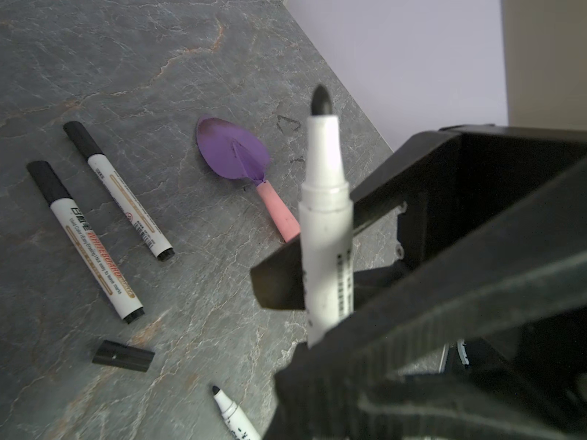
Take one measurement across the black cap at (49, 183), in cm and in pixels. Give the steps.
Physical size ≈ 3.4 cm
Edge pixels: (35, 161), (59, 199)
Apparent size = √((59 − 35)² + (199 − 161)²) = 45 px
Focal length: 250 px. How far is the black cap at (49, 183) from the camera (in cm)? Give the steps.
Depth = focal length × physical size ÷ apparent size = 250 × 3.4 ÷ 45 = 18.9 cm
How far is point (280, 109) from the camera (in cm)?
39.6
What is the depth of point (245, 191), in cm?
29.8
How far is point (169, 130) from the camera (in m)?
0.273
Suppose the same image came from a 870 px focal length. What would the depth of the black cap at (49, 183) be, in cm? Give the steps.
Depth = focal length × physical size ÷ apparent size = 870 × 3.4 ÷ 45 = 65.7 cm
